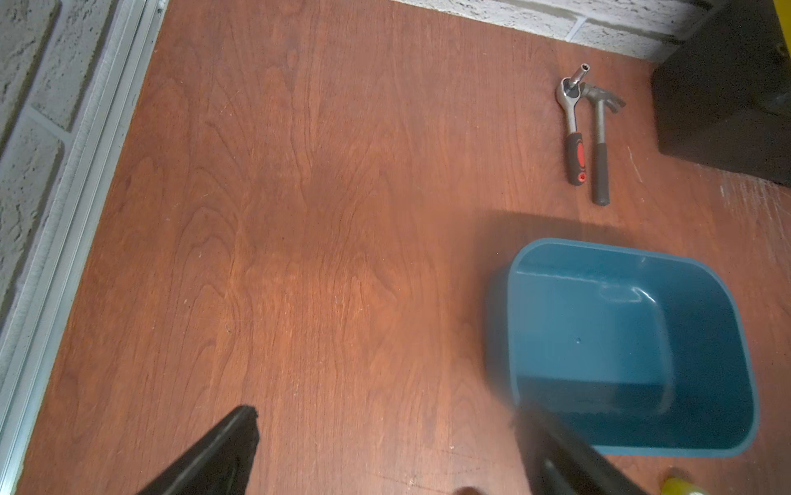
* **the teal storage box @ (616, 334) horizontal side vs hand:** Right.
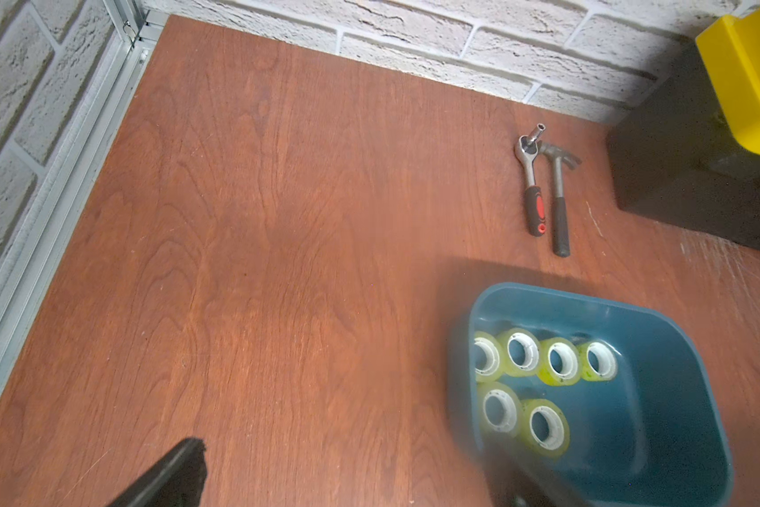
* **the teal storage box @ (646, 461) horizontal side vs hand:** Right.
